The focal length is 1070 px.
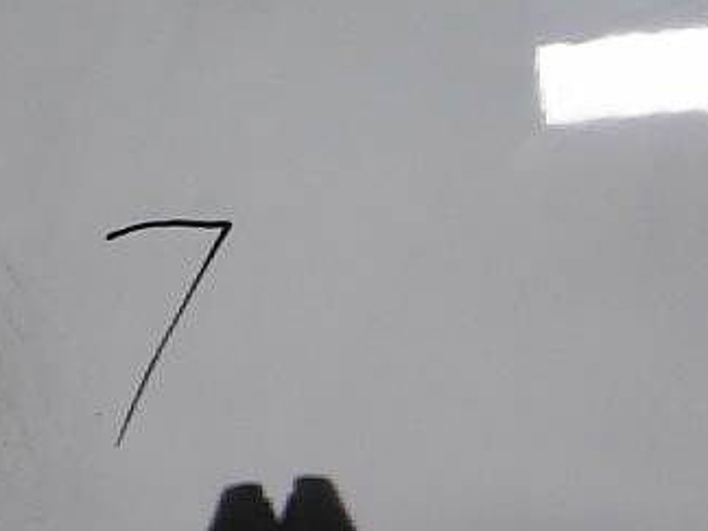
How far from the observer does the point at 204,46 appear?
1.405 ft

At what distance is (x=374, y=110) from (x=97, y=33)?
0.454 ft

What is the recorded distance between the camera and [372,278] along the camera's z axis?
1.213 feet

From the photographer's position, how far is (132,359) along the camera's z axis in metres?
0.39

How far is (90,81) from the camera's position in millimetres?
445

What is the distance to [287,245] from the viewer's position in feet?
1.26

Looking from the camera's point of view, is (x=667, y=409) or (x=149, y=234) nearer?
(x=667, y=409)

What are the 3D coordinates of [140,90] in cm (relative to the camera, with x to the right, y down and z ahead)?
(-8.7, -7.2, 43.3)

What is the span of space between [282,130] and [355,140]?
0.03m

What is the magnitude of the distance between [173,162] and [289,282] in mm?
75

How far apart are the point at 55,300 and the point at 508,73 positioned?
0.19 meters

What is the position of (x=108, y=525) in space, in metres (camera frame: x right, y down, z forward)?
(-0.087, 0.092, 0.374)

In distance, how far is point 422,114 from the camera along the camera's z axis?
1.260 ft

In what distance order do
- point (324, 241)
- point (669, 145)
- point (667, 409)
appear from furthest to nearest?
point (324, 241) > point (669, 145) > point (667, 409)

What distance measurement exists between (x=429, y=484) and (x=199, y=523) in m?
0.08

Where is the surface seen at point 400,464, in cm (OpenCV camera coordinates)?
(1.5, 6.4, 34.6)

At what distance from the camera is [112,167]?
42.6 centimetres

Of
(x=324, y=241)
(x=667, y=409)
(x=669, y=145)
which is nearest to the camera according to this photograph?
(x=667, y=409)

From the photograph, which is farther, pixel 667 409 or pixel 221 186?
pixel 221 186

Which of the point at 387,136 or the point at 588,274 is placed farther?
the point at 387,136

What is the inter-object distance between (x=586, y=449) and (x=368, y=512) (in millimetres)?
71

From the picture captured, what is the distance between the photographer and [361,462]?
351mm

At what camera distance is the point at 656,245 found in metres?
0.34
